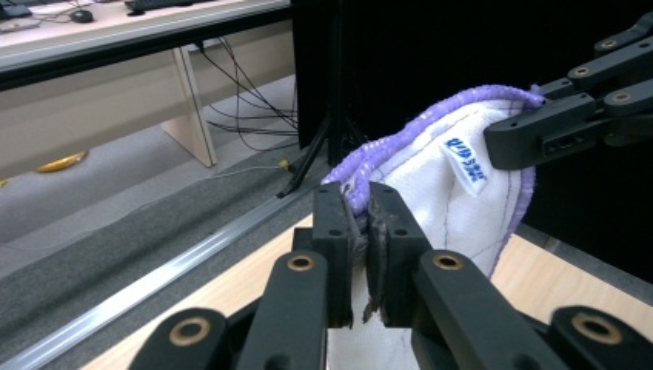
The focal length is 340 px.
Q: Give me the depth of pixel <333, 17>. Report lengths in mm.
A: Approximately 1150 millimetres.
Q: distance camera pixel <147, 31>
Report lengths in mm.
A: It's about 788 millimetres away.
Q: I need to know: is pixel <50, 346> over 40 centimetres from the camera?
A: Yes.
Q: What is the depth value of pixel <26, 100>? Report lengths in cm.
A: I'd say 111.6 centimetres.
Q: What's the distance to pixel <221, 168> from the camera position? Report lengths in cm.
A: It's about 173.8 centimetres away.
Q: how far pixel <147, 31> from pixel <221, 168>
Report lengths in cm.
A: I'd say 99.8 centimetres.
